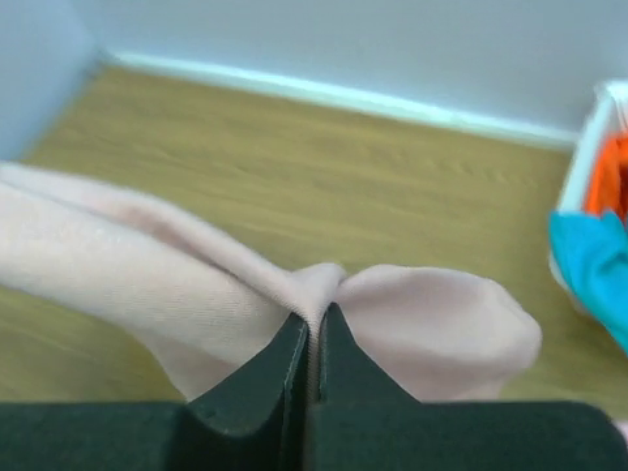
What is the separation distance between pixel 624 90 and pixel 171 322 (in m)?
0.54

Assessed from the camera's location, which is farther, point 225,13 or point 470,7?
point 225,13

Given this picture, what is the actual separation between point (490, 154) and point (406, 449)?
648mm

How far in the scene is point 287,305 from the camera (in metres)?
0.14

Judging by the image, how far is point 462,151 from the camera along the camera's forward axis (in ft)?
2.11

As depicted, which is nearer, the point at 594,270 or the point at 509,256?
the point at 594,270

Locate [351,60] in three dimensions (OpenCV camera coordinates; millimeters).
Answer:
(52, -239, 703)

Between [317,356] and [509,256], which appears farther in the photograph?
[509,256]

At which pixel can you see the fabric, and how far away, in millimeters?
(178, 282), 157 millimeters

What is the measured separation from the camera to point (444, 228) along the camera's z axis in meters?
0.58

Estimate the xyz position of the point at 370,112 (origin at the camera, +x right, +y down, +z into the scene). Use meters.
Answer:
(0.078, -0.169, 0.711)

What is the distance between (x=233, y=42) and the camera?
77.8cm

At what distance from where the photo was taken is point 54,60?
0.87 meters

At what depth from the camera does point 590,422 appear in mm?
33

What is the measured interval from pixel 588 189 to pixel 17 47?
83.3 centimetres

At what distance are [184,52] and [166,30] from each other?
4.3 cm

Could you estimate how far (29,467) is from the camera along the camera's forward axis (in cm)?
3.2

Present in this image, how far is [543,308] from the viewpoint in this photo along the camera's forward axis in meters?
0.51
